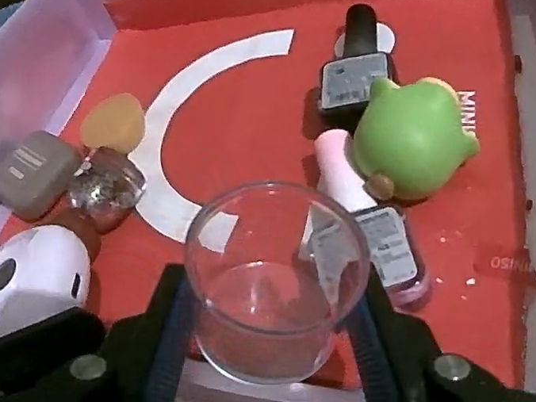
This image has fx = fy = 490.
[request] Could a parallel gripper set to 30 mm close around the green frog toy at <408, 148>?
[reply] No
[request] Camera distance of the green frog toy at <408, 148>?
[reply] About 0.160 m
